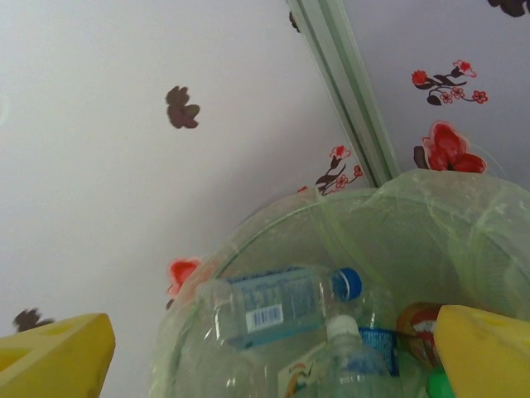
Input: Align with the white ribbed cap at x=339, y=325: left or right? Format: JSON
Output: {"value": "right"}
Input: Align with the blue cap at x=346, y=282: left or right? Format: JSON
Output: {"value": "right"}
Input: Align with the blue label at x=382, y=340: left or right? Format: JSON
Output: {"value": "right"}
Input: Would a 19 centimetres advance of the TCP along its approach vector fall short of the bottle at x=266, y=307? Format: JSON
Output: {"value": false}
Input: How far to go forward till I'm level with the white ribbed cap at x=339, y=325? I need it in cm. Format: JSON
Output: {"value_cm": 16.0}
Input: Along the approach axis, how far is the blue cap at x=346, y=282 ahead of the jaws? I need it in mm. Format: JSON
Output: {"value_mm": 196}
